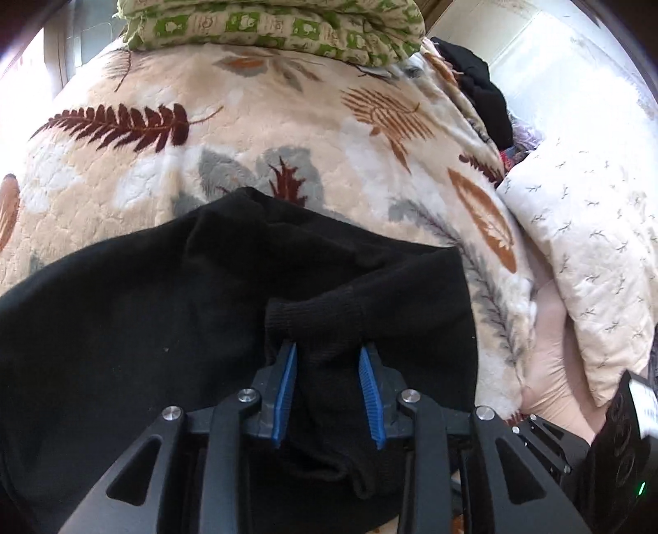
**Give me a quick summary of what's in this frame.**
A two-jaw gripper is over a piece of dark clothing on a leaf-patterned blanket, with other bedding around it.

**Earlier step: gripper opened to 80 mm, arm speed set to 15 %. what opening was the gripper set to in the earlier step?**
The gripper was opened to 80 mm.

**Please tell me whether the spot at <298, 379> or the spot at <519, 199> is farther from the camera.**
The spot at <519, 199>.

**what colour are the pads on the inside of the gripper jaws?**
The pads are blue.

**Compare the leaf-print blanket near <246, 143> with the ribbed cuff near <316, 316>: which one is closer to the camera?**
The ribbed cuff.

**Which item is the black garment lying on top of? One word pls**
Blanket

